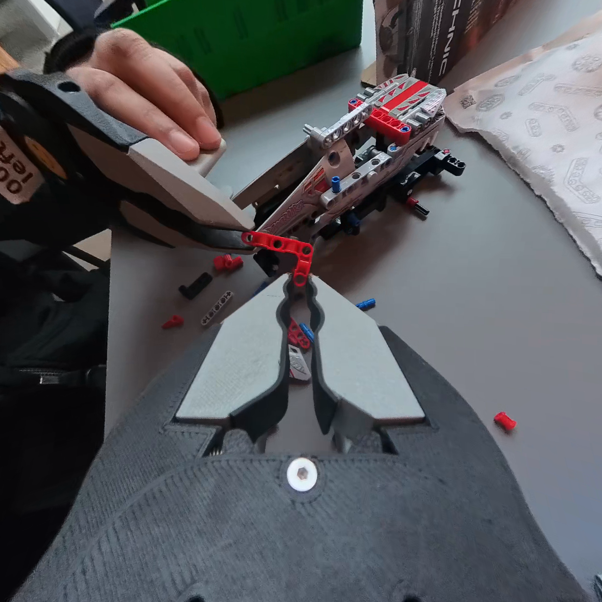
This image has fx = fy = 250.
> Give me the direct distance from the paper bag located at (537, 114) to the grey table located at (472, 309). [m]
about 0.170 metres
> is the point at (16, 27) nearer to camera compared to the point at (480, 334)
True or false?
false
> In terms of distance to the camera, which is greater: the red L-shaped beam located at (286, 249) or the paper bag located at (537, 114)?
the paper bag
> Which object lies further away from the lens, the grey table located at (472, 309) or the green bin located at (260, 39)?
the green bin
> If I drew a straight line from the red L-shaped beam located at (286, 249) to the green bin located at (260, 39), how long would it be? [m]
about 0.318 metres
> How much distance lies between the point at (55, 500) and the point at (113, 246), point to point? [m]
about 0.257 metres
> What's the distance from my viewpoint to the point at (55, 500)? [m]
about 0.233 metres
